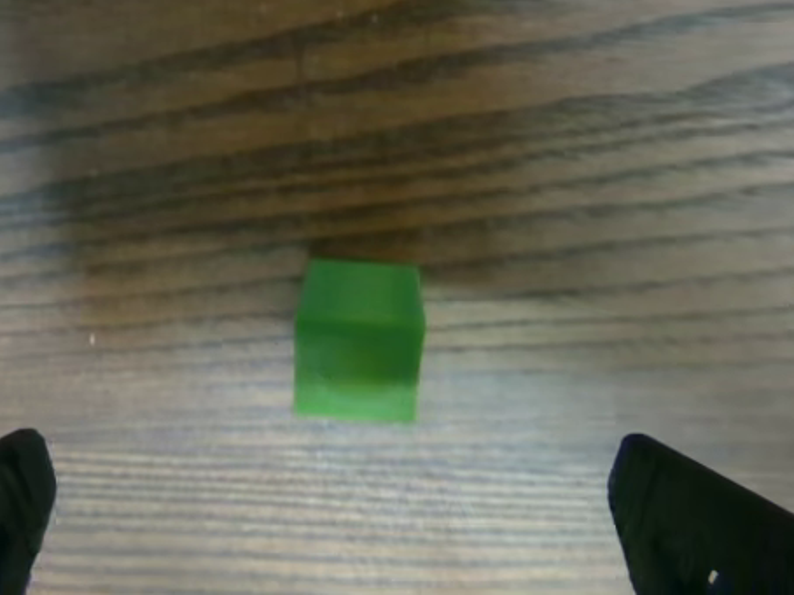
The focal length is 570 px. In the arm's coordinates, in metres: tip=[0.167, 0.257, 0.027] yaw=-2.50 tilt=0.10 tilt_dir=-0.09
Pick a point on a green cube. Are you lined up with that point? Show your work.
Green cube: pixel (361, 315)
Where the gripper would land: (343, 392)
Error right in the picture ≈ 0.003 m
Error up in the picture ≈ 0.017 m
Picture right, in the arm's axes = (cos(yaw), sin(yaw)) = (cos(-2.50), sin(-2.50)) = (-0.801, -0.598)
Picture up, in the arm's axes = (-sin(yaw), cos(yaw)) = (0.598, -0.801)
Move = error right × picture right + error up × picture up = 0.003 × (-0.801, -0.598) + 0.017 × (0.598, -0.801) = (0.008, -0.015) m
Target = tip + move = (0.167, 0.257) + (0.008, -0.015) = (0.175, 0.242) m
Distance to move = √(0.008² + (-0.015)²) = 0.017 m
Lined up (within 0.02 m)? 0.017 < 0.02, so yes
